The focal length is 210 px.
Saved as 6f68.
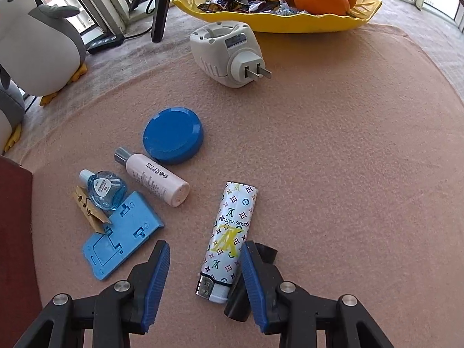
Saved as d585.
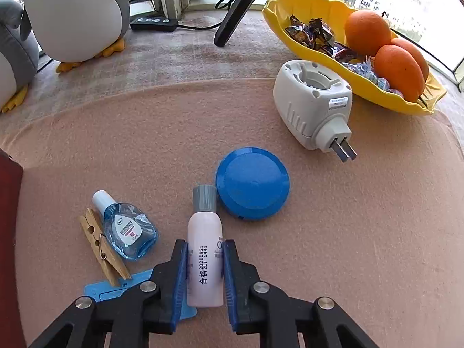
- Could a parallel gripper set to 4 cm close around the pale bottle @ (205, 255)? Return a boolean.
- true
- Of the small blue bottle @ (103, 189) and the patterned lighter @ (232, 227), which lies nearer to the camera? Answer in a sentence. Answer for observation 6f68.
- Pretty sure it's the patterned lighter.
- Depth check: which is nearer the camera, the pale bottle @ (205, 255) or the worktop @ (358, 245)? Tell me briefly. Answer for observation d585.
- Looks like the pale bottle.
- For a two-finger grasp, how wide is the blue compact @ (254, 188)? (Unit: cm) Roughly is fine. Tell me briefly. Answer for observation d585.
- About 5 cm.
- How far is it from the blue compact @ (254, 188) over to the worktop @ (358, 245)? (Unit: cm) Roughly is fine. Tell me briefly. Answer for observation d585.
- Around 10 cm, point to point.
